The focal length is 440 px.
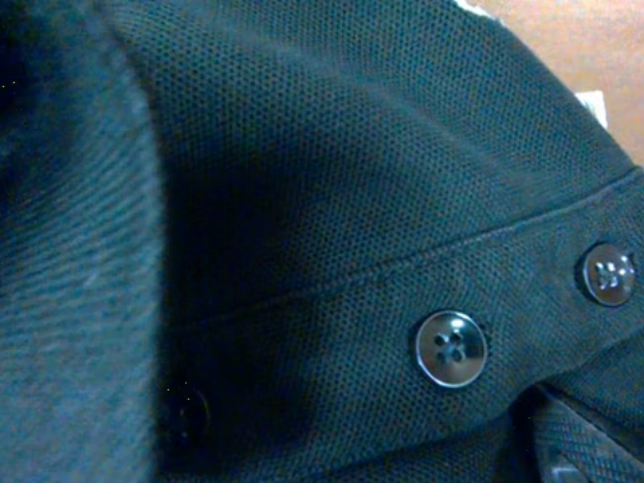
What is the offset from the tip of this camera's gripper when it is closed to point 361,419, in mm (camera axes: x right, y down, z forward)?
(3, -7, -28)

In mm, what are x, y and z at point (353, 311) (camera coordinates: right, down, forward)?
(5, 11, 68)

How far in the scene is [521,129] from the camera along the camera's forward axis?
0.077m

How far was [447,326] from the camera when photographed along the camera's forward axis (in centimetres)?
6.9

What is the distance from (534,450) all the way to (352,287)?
4.7 cm

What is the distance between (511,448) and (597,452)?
1.6 centimetres

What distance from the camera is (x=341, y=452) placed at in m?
0.067

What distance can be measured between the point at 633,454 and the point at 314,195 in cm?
6.1

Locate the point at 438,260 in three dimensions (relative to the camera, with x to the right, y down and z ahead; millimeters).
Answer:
(19, 3, 69)

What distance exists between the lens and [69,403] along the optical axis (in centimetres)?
6.1

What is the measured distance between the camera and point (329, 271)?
0.227 feet

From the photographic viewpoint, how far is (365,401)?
6.7cm

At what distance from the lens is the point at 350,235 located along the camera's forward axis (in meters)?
0.070

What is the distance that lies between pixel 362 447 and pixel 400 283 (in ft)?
0.085

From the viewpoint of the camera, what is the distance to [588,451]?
0.221 feet

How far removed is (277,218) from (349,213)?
12 millimetres

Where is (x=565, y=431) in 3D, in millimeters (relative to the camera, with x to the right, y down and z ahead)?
(42, 33, 73)

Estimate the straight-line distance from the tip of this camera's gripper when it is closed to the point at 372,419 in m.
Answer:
0.029

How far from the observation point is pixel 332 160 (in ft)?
0.232
